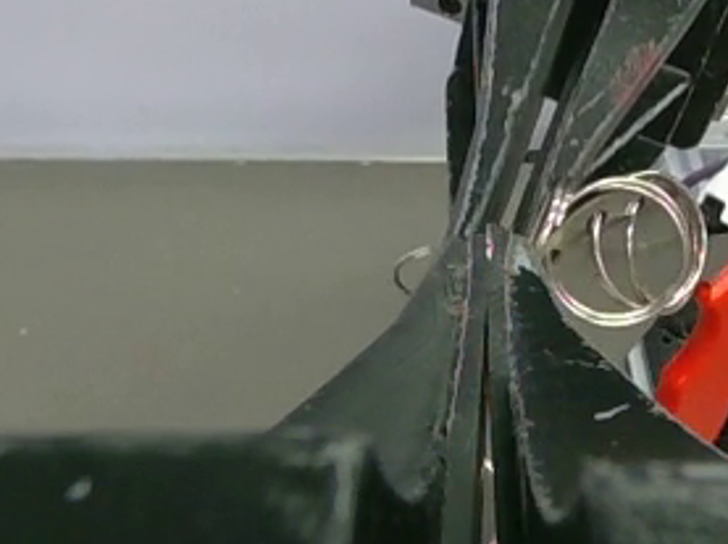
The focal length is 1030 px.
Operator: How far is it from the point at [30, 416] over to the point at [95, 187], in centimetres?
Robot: The 3D distance between the point at [30, 416] and the point at [95, 187] comes to 20.8 cm.
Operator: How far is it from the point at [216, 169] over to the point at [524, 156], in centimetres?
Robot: The 3D distance between the point at [216, 169] and the point at [524, 156] comes to 63.9 cm.
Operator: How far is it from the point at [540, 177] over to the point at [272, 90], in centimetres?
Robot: The 3D distance between the point at [540, 177] and the point at [272, 90] comes to 67.8 cm.
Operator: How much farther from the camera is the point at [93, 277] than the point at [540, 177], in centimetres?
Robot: The depth offset of the point at [93, 277] relative to the point at [540, 177] is 54.6 cm.
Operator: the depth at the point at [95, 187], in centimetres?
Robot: The range from the camera to the point at [95, 187] is 79.2 cm.
